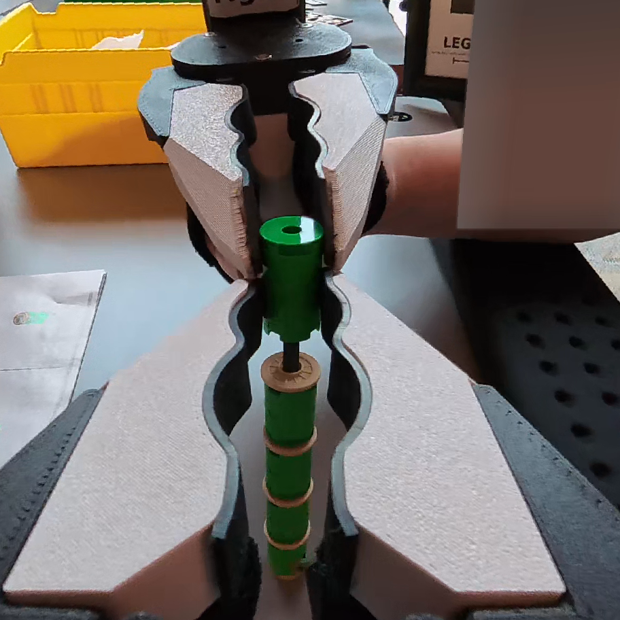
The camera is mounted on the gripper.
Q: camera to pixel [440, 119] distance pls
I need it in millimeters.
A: I'd say 654 mm.
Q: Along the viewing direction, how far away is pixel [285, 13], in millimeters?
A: Maybe 243 mm.
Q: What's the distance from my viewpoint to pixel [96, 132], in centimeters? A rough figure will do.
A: That's 49 cm.
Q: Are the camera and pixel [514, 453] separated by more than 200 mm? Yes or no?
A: no
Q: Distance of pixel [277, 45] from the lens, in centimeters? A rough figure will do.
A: That's 22 cm.
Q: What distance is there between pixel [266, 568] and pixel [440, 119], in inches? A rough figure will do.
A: It's about 22 in.
